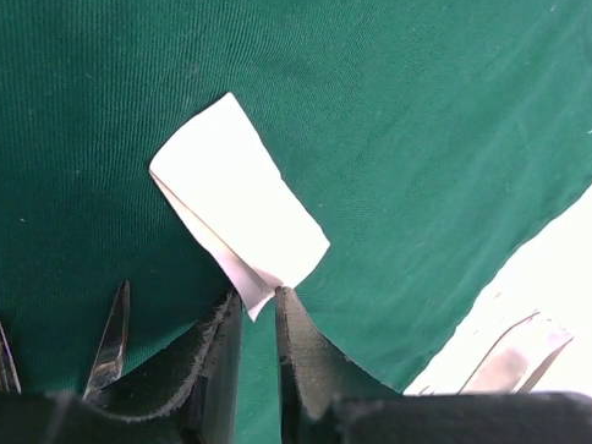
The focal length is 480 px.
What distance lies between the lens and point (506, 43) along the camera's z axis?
6.44 inches

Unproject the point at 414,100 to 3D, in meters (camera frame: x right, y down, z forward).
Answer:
(0.037, -0.038, 0.148)

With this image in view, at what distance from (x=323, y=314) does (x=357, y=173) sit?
6.9 centimetres

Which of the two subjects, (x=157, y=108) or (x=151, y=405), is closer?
(x=151, y=405)

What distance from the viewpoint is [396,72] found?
13.4 cm

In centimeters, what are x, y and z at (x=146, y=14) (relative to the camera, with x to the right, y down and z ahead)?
(-2.6, -3.6, 8.0)

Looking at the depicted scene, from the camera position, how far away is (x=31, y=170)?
8.3cm

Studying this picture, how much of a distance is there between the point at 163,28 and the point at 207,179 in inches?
1.46

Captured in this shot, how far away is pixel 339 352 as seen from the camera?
9.3 cm

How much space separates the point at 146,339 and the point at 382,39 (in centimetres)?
10.2

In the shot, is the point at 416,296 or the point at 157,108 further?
the point at 416,296

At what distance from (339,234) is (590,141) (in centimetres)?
20.7

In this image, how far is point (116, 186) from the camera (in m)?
0.096

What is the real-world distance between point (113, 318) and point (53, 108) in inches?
2.26

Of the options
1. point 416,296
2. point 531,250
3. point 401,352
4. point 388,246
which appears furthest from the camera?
point 531,250

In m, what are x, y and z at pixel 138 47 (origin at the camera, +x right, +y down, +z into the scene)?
(-0.028, -0.031, 0.083)

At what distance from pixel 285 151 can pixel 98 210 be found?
4.9 cm

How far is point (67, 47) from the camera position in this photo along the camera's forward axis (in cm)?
7.5

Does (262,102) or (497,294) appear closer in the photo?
(262,102)

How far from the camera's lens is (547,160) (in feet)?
0.854

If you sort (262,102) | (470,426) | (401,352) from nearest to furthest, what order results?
(470,426)
(262,102)
(401,352)

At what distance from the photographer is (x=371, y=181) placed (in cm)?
15.9

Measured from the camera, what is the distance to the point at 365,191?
6.31 inches
